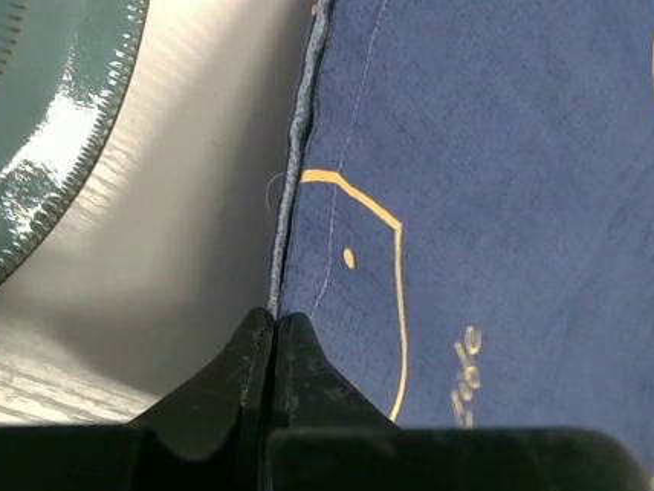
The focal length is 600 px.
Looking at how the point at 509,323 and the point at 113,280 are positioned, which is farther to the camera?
the point at 509,323

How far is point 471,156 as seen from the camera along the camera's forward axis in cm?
25.5

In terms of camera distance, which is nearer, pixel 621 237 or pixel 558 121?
pixel 558 121

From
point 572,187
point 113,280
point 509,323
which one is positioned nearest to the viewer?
point 113,280

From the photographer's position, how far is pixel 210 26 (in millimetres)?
173

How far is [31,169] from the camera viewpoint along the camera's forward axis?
13.0 centimetres

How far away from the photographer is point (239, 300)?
0.192 m

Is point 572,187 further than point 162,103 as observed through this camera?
Yes

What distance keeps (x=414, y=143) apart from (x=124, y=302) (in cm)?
12.2

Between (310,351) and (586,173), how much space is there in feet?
0.879

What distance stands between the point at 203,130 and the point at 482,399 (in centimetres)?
18.7

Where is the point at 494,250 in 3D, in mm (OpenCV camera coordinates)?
(77, 2, 278)

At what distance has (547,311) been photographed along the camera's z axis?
1.071ft

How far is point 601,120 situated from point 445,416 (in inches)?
7.35

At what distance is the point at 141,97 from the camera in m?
0.161

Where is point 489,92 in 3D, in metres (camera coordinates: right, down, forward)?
(0.069, -0.065, 0.258)

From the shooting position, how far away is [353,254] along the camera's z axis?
7.96 inches

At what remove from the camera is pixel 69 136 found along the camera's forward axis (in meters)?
0.135

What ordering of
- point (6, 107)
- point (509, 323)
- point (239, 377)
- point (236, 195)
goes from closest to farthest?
1. point (239, 377)
2. point (6, 107)
3. point (236, 195)
4. point (509, 323)

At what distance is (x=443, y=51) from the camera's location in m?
0.233

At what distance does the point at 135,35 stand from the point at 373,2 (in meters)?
0.088

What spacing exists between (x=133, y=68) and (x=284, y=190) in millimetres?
57

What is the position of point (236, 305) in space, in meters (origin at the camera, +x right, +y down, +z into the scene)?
(-0.029, 0.019, 0.191)
